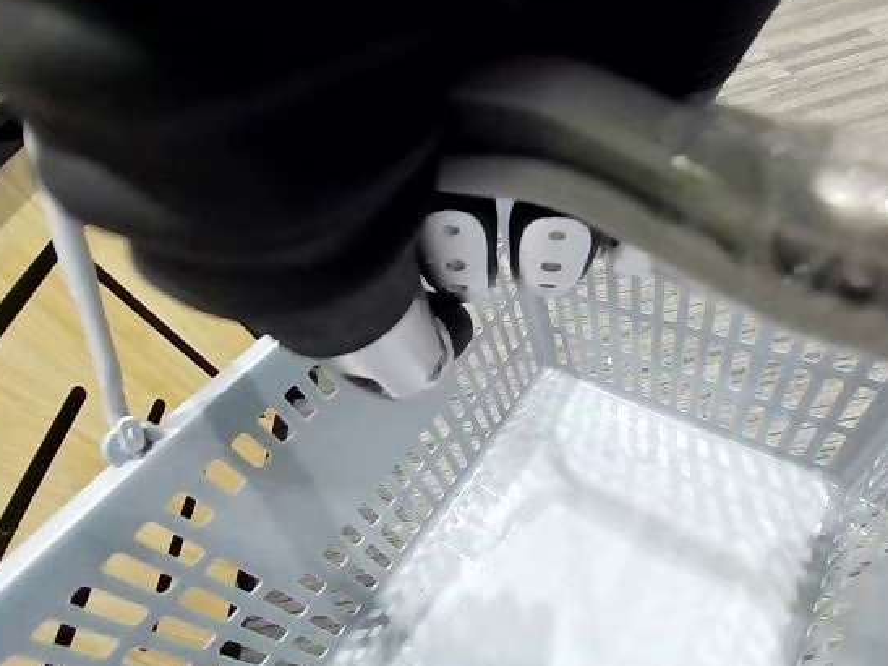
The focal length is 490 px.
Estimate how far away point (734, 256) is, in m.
0.06
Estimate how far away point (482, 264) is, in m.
0.10
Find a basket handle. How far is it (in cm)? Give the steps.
Position in the image: (762, 209)
Endpoints: (707, 287), (758, 116)
Span in pixels = √((758 − 707)² + (287 − 116)²) = 178 px
Real span ≈ 2.3 cm
Distance from the camera = focal length × real span ÷ span in pixels = 490 × 2.3 ÷ 178 = 6.3 cm
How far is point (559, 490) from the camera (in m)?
0.32
